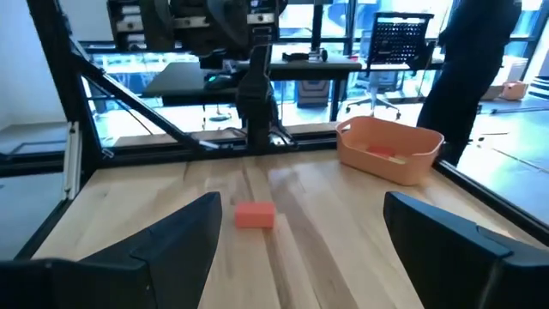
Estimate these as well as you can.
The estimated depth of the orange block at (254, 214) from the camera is 42.5 centimeters.
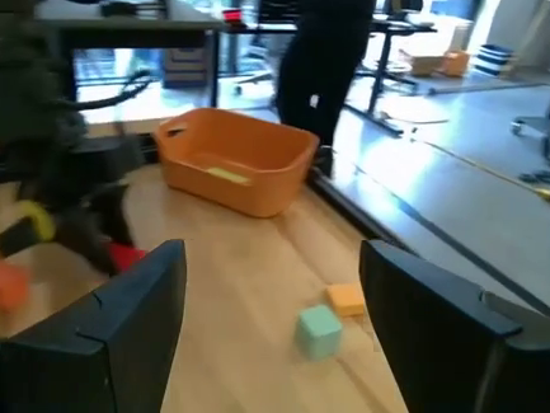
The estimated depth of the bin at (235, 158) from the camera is 65.4 centimeters.
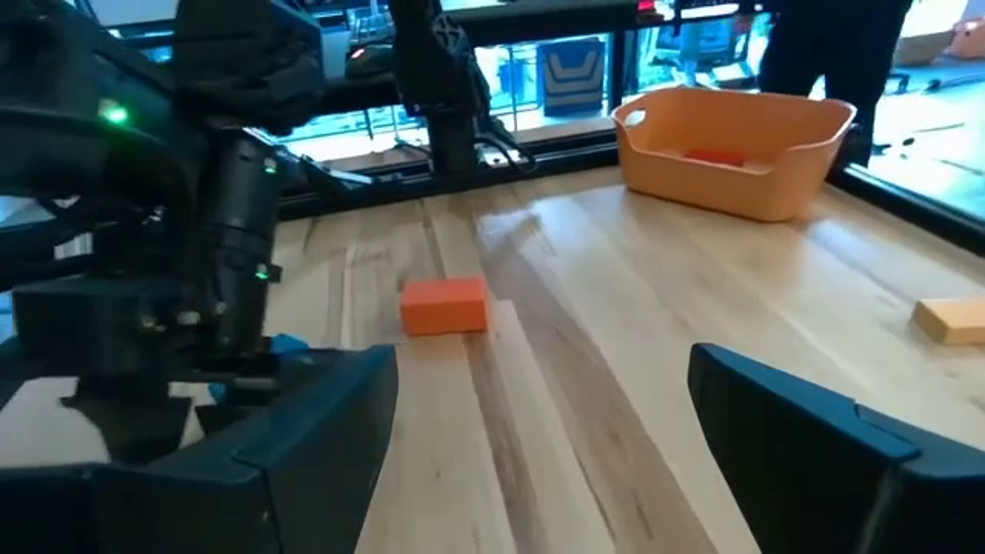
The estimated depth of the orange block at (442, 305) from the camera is 35.3 centimeters.
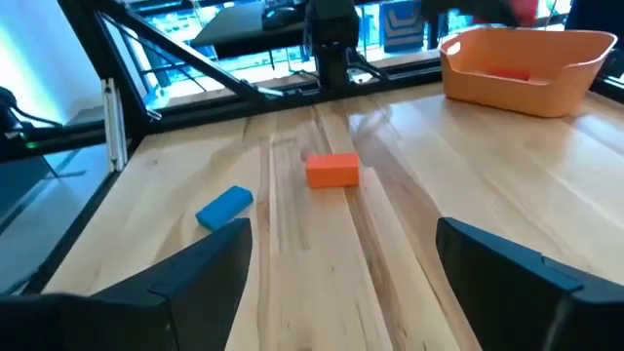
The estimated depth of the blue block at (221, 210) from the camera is 35.0 centimeters.
